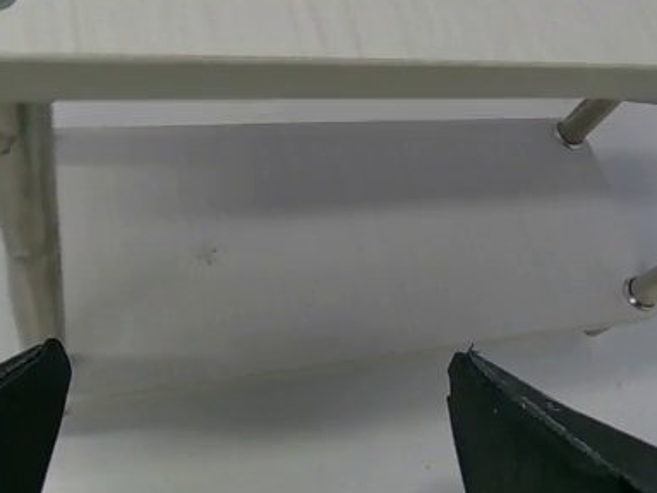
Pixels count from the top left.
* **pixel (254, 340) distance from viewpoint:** 43.7cm
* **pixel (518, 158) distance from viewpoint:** 59.6cm
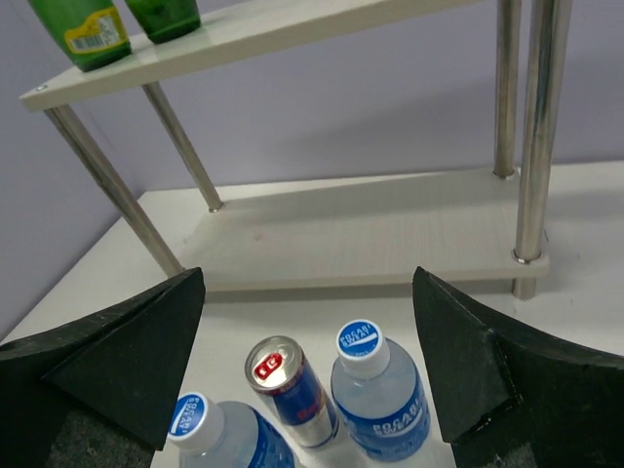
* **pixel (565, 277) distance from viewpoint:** 45.7cm
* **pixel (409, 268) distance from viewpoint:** 44.9cm
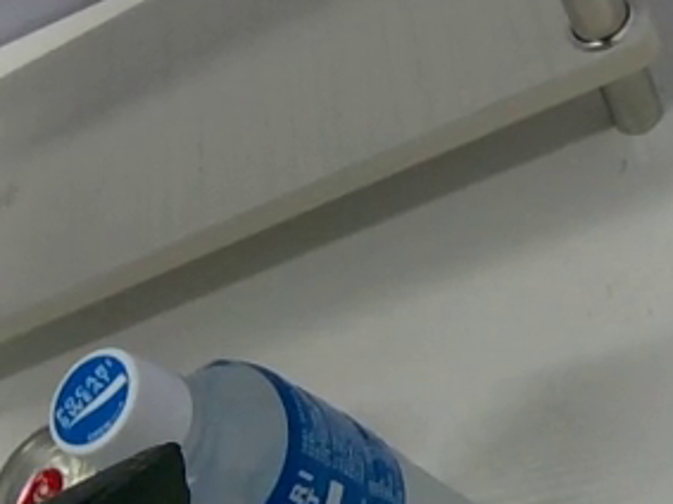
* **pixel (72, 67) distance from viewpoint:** 61.3cm
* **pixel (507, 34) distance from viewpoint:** 43.5cm
